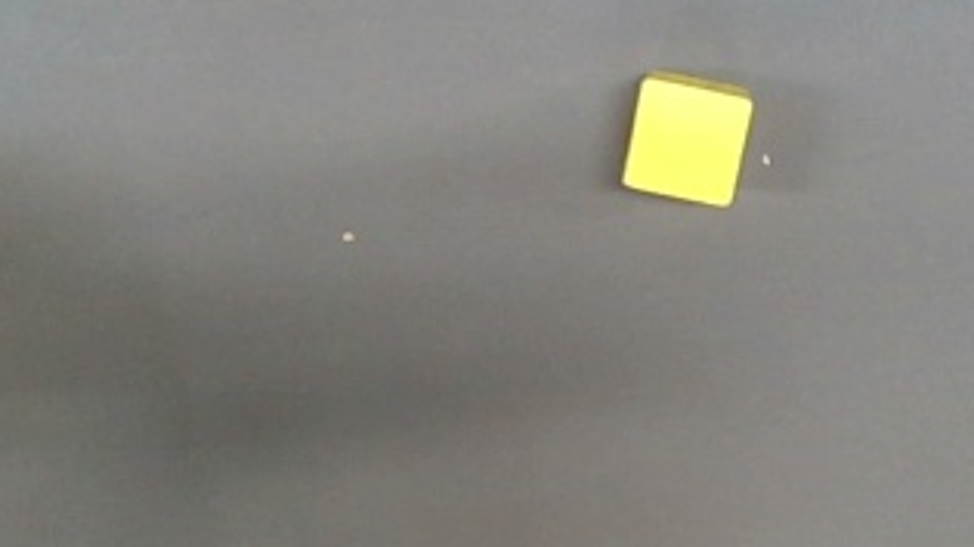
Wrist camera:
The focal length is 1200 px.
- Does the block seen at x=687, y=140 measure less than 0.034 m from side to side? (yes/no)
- No
